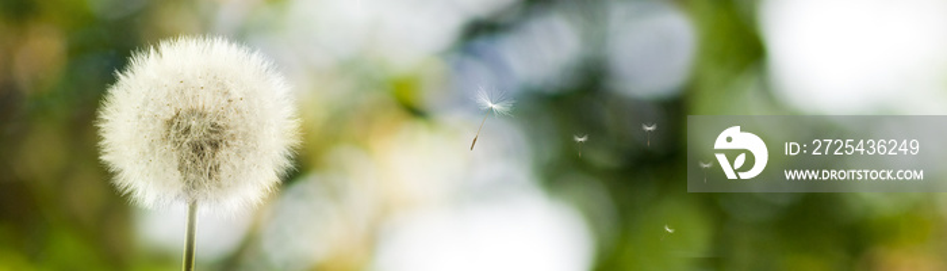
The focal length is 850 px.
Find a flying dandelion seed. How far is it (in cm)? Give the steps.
Pixel: (491, 106)
Edge pixels: (471, 149), (501, 92)
Size in pixels = √((501 − 471)² + (149 − 92)²) = 64 px
Real size ≈ 1.7 cm
Depth = focal length × real size / size in pixels = 850 × 1.7 / 64 = 22.6 cm
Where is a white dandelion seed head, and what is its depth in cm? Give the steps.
Pixel: (198, 125)
Edge pixels: (99, 126), (298, 123)
Size in pixels = √((298 − 99)² + (126 − 123)²) = 199 px
Real size ≈ 3.8 cm
Depth = focal length × real size / size in pixels = 850 × 3.8 / 199 = 16.2 cm
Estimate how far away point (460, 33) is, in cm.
23.0
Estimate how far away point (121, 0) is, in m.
0.222
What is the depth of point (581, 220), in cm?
22.8
